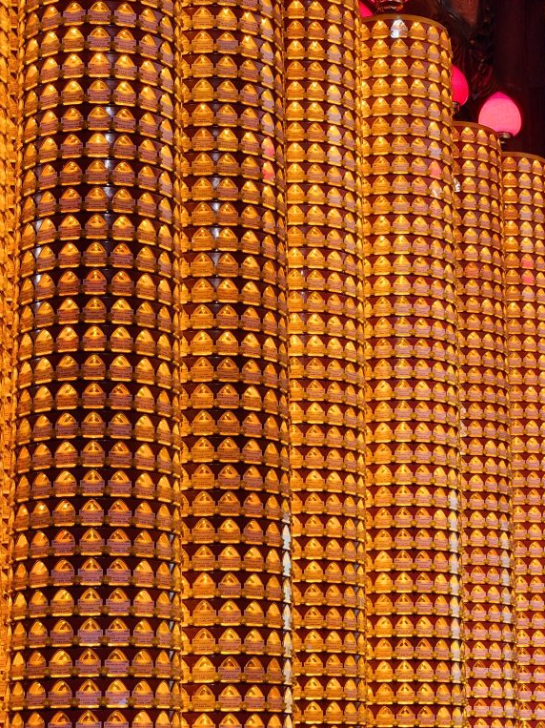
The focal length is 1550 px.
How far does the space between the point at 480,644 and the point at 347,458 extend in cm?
119

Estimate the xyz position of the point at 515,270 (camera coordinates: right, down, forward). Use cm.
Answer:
(96, -37, 613)

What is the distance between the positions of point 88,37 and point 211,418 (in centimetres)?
97

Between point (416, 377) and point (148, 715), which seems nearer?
point (148, 715)

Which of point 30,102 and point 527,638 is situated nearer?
point 30,102

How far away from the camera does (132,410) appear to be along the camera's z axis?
11.6 feet

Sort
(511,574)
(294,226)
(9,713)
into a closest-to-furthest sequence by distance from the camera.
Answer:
1. (9,713)
2. (294,226)
3. (511,574)

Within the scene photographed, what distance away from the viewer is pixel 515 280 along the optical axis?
6114 mm

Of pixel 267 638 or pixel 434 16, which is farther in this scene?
pixel 434 16

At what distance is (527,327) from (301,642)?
7.45ft

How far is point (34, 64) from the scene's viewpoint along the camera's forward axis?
147 inches

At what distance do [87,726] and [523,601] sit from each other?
9.18ft

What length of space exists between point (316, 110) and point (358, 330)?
68cm

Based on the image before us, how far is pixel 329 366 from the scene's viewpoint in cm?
442

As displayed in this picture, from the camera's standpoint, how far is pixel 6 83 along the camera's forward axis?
12.4 ft

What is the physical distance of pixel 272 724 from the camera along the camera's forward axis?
3.74 meters

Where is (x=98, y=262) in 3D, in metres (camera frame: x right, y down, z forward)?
(-0.40, -0.23, 3.57)

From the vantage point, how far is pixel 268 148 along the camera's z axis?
408 centimetres

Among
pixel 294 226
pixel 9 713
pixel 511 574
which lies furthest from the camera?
pixel 511 574

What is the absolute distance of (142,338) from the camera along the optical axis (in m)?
3.57

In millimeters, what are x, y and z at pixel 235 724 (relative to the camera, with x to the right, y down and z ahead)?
(-87, 854, 3684)

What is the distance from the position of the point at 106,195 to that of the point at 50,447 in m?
0.61

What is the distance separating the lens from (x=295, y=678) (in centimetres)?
416
